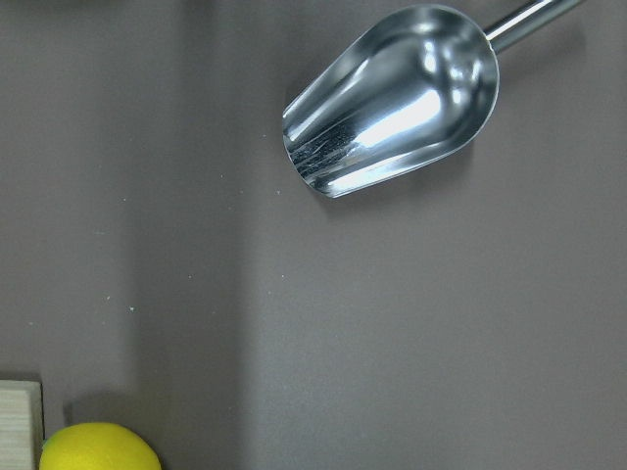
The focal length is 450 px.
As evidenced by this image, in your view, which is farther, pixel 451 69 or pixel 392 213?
pixel 392 213

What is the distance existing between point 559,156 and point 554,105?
37 mm

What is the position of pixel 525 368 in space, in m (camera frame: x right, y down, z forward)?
(0.163, 0.104, 0.349)

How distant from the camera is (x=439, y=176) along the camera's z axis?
33.8cm

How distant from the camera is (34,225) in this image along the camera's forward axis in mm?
344

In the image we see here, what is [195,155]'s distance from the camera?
0.34 meters

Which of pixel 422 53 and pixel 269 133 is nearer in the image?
pixel 422 53

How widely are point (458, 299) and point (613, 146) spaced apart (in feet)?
0.53

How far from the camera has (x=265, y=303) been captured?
347 mm

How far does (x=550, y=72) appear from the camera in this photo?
0.33m

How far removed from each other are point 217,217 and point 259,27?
0.468ft

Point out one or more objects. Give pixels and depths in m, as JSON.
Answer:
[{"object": "metal scoop", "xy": [392, 102], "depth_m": 0.309}]

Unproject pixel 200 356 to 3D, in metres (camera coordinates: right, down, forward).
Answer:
(-0.089, 0.096, 0.351)

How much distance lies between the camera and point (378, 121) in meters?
0.31

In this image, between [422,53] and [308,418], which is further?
[308,418]

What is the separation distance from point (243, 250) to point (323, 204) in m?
0.07

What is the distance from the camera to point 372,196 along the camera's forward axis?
0.34 metres

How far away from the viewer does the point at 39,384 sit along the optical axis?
350 millimetres
